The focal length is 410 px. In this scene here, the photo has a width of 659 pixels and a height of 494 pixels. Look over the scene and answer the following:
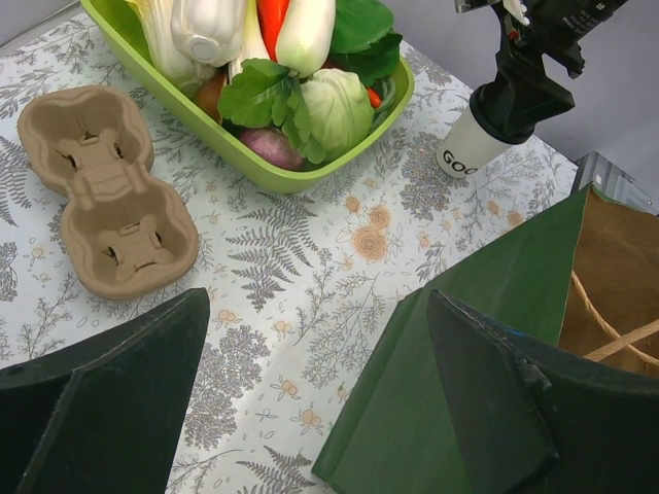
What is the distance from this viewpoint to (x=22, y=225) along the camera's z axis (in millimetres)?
391

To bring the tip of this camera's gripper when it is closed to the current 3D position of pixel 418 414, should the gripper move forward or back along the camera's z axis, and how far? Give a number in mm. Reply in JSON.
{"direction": "forward", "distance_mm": 125}

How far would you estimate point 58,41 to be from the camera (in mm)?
481

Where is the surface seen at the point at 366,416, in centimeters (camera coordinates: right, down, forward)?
(3.9, 14.4, 35.0)

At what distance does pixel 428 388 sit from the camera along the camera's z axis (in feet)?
0.929

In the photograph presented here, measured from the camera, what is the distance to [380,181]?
54.2cm

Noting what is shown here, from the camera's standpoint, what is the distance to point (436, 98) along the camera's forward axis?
640 mm

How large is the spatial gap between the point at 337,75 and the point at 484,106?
19.0cm

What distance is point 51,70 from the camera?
1.522ft

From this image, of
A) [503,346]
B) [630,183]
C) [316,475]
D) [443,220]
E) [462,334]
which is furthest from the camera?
[630,183]

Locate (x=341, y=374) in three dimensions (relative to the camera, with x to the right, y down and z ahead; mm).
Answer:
(21, 131, 427)

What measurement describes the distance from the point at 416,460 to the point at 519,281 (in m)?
0.127

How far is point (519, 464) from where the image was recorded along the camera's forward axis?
0.081 m

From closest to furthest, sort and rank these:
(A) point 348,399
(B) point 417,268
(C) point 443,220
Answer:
(A) point 348,399 → (B) point 417,268 → (C) point 443,220

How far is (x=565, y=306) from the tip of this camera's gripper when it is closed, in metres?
0.132

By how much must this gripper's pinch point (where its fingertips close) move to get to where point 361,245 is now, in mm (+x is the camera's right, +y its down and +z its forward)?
(51, -24, 346)

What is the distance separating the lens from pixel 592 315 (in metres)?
0.204

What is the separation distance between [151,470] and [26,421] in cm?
5.3

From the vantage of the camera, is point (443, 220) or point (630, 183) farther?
point (630, 183)

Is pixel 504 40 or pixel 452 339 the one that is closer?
pixel 452 339

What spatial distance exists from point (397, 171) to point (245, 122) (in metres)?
0.243

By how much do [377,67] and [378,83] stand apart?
0.025 metres

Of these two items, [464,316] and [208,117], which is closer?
[464,316]

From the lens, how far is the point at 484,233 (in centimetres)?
56.2

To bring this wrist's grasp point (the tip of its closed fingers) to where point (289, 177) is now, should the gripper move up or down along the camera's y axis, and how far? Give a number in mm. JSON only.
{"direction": "up", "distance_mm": 92}

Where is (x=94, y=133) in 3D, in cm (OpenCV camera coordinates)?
(-23.7, -12.2, 41.7)

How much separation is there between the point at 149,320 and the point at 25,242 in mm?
368
